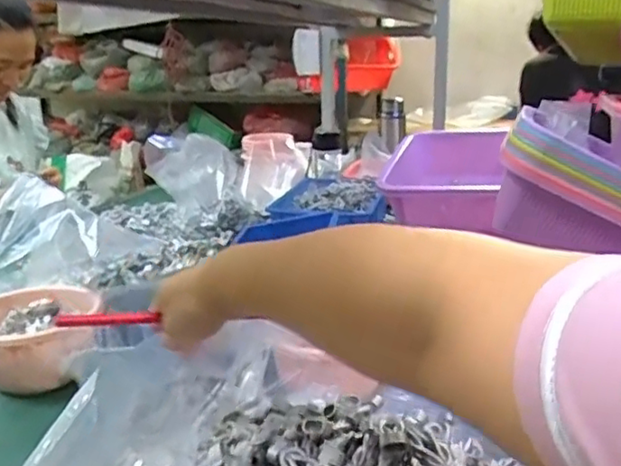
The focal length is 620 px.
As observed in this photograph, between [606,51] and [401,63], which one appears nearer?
[606,51]

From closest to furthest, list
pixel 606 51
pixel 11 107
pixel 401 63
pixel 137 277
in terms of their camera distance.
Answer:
pixel 606 51 < pixel 137 277 < pixel 11 107 < pixel 401 63

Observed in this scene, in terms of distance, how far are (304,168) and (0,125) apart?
718 millimetres

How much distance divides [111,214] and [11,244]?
540 millimetres

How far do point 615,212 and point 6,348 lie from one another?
2.074 feet

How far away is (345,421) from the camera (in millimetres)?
379

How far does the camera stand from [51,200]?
92.2 cm

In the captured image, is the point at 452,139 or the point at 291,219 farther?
the point at 291,219

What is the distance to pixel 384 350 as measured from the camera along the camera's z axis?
29.6 cm

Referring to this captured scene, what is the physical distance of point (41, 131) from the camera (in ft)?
5.076

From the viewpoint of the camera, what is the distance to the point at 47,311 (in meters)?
0.760

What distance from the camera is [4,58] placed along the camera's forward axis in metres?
1.274

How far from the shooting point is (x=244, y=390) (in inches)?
22.29

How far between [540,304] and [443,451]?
16.5 cm

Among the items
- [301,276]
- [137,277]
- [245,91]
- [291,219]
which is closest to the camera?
[301,276]

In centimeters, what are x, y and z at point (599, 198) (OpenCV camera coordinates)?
(24.1, -2.9, 50.0)

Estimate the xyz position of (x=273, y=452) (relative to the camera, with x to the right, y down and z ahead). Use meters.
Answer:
(-0.021, 0.125, 0.353)

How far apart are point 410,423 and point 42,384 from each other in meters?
0.503

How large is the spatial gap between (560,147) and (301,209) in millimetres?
738

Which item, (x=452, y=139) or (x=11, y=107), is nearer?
(x=452, y=139)

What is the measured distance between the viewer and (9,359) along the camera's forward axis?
0.698 metres

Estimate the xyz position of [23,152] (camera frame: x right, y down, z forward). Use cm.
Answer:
(-66.5, -18.8, 147.1)

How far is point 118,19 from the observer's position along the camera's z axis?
0.859 meters
